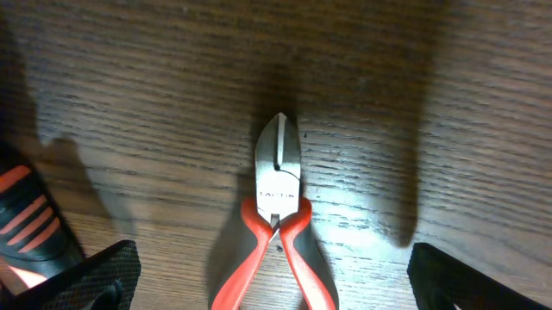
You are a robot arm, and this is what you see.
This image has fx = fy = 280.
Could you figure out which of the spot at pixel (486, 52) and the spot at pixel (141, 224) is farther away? The spot at pixel (141, 224).
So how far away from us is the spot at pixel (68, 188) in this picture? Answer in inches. Approximately 3.7 in.
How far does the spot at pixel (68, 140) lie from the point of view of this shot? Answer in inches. Approximately 3.3 in.
